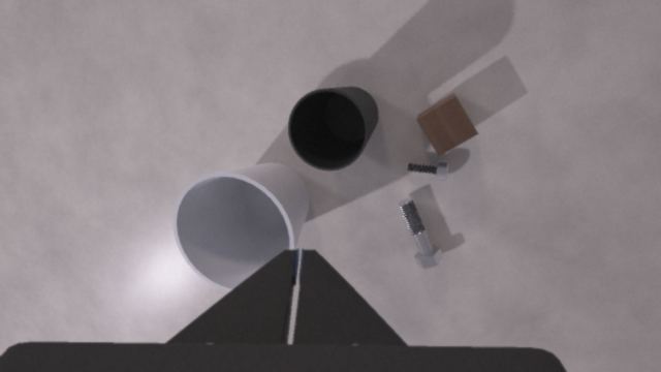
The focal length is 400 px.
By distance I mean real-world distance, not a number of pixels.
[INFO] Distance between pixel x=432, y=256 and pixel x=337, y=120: 5.0 inches
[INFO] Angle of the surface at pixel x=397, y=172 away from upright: 90°
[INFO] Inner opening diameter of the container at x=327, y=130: 1.8 inches
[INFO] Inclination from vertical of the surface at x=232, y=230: 10°
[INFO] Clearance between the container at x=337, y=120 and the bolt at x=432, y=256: 2.2 inches
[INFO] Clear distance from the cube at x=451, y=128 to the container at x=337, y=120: 1.1 inches
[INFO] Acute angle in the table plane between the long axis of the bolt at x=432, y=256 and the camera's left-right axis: 65°
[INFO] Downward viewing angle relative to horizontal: 68°
